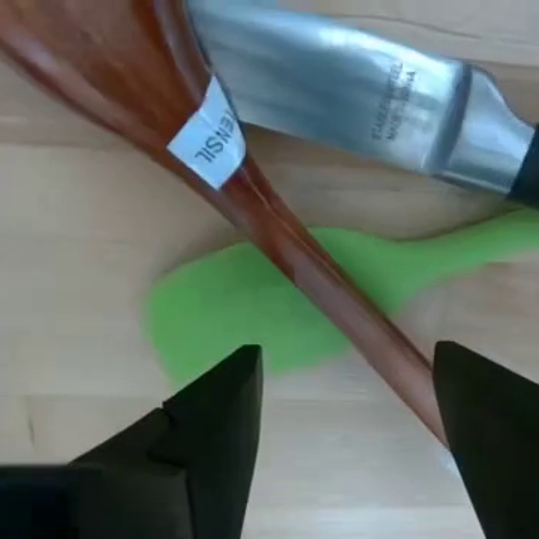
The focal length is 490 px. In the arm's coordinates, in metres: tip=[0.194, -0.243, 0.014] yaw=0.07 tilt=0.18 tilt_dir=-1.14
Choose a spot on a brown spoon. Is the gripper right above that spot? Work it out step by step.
Brown spoon: at (110, 53)
Going straight down, the gripper lands at: (337, 332)
Offset right in the picture ≈ -0.040 m
Offset up in the picture ≈ 0.064 m
Picture right, in the arm's axes = (cos(yaw), sin(yaw)) = (cos(0.07), sin(0.07)) = (0.998, 0.070)
Picture up, in the arm's axes = (-sin(yaw), cos(yaw)) = (-0.070, 0.998)
Move = offset right * picture right + offset up * picture up = -0.040 * (0.998, 0.070) + 0.064 * (-0.070, 0.998) = (-0.044, 0.061) m
New position = tip + move = (0.194, -0.243) + (-0.044, 0.061) = (0.150, -0.182) m
Distance to move = sqrt((-0.044)^2 + 0.061^2) = 0.075 m
Lined up (within 0.02 m)? 0.075 >= 0.02, so no
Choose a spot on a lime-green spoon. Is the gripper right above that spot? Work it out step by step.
Lime-green spoon: at (223, 304)
Going straight down, the gripper lands at: (337, 332)
Offset right in the picture ≈ -0.028 m
Offset up in the picture ≈ 0.007 m
Picture right, in the arm's axes = (cos(yaw), sin(yaw)) = (cos(0.07), sin(0.07)) = (0.998, 0.070)
Picture up, in the arm's axes = (-sin(yaw), cos(yaw)) = (-0.070, 0.998)
Move = offset right * picture right + offset up * picture up = -0.028 * (0.998, 0.070) + 0.007 * (-0.070, 0.998) = (-0.028, 0.005) m
New position = tip + move = (0.194, -0.243) + (-0.028, 0.005) = (0.166, -0.238) m
Distance to move = sqrt((-0.028)^2 + 0.005^2) = 0.028 m
Lined up (within 0.02 m)? 0.028 >= 0.02, so no
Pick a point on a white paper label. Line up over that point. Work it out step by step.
White paper label: at (207, 144)
Going straight down, the gripper lands at: (337, 332)
Offset right in the picture ≈ -0.026 m
Offset up in the picture ≈ 0.049 m
Picture right, in the arm's axes = (cos(yaw), sin(yaw)) = (cos(0.07), sin(0.07)) = (0.998, 0.070)
Picture up, in the arm's axes = (-sin(yaw), cos(yaw)) = (-0.070, 0.998)
Move = offset right * picture right + offset up * picture up = -0.026 * (0.998, 0.070) + 0.049 * (-0.070, 0.998) = (-0.029, 0.047) m
New position = tip + move = (0.194, -0.243) + (-0.029, 0.047) = (0.165, -0.196) m
Distance to move = sqrt((-0.029)^2 + 0.047^2) = 0.055 m
Lined up to begin with (within 0.02 m)? 0.055 >= 0.02, so no
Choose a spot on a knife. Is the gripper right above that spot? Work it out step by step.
Knife: at (330, 84)
Going straight down, the gripper lands at: (337, 332)
Offset right in the picture ≈ -0.004 m
Offset up in the picture ≈ 0.057 m
Picture right, in the arm's axes = (cos(yaw), sin(yaw)) = (cos(0.07), sin(0.07)) = (0.998, 0.070)
Picture up, in the arm's axes = (-sin(yaw), cos(yaw)) = (-0.070, 0.998)
Move = offset right * picture right + offset up * picture up = -0.004 * (0.998, 0.070) + 0.057 * (-0.070, 0.998) = (-0.008, 0.057) m
New position = tip + move = (0.194, -0.243) + (-0.008, 0.057) = (0.186, -0.186) m
Distance to move = sqrt((-0.008)^2 + 0.057^2) = 0.058 m
Lined up (within 0.02 m)? 0.058 >= 0.02, so no
